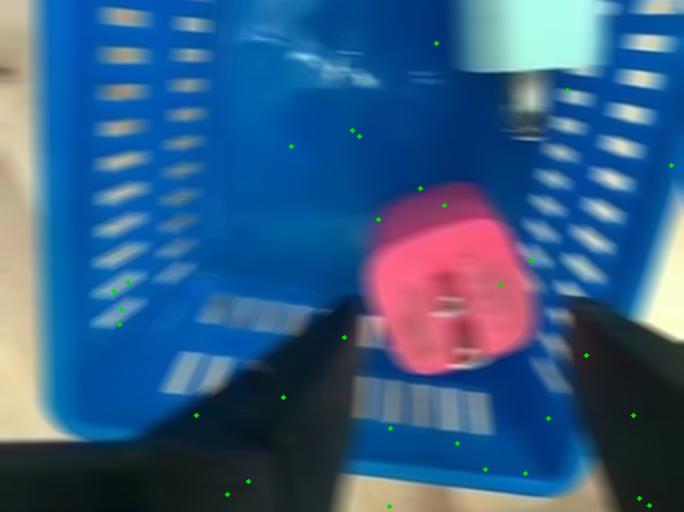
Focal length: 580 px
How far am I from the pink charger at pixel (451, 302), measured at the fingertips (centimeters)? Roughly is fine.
2 centimeters in a straight line.

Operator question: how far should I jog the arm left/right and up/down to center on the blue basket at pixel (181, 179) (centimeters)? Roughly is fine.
7 centimeters left and 2 centimeters up to line up with the blue basket at pixel (181, 179).

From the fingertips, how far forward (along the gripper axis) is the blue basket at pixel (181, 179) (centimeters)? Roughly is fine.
Looks like 4 centimeters.

